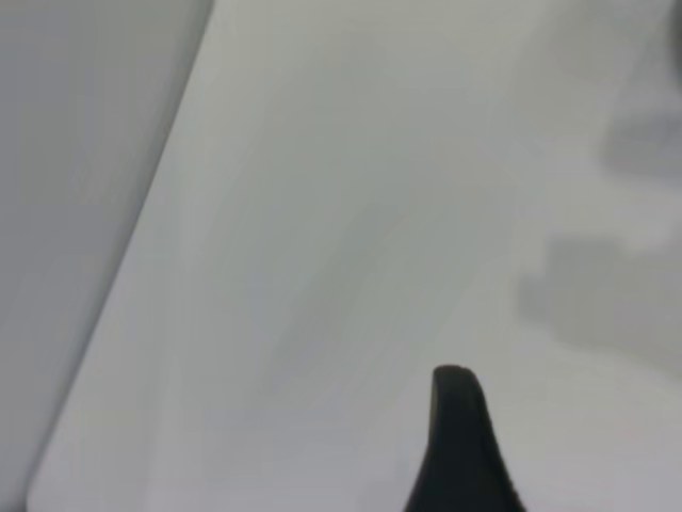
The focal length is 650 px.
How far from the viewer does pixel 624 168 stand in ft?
1.066

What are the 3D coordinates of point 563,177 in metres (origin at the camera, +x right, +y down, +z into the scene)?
(0.111, -0.045, 0.339)

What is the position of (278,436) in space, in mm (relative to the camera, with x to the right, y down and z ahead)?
(-48, 119, 450)

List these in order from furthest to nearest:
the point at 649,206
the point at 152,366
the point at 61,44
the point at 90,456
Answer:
the point at 90,456
the point at 152,366
the point at 61,44
the point at 649,206

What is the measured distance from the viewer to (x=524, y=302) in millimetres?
359

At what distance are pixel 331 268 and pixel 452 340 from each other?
0.088 meters

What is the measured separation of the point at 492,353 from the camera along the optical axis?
14.65 inches

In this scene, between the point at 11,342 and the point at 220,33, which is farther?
the point at 11,342

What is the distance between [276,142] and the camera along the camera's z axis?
0.417 metres

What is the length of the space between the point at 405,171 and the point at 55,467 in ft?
1.340

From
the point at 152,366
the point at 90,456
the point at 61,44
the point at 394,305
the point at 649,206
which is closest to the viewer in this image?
the point at 649,206

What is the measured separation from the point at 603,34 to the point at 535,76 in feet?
0.118

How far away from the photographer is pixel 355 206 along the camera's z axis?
39.7 cm

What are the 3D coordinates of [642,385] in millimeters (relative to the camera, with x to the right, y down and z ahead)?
(151, 63, 339)

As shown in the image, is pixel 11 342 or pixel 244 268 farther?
pixel 11 342

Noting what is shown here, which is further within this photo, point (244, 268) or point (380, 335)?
point (244, 268)

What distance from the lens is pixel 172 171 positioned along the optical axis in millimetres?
459

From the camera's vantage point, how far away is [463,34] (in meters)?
0.353

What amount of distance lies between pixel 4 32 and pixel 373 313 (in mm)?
294

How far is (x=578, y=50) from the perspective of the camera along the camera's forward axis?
12.80 inches

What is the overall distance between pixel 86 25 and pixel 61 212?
13.8cm

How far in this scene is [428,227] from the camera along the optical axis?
377mm

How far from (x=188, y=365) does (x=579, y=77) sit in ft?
1.061
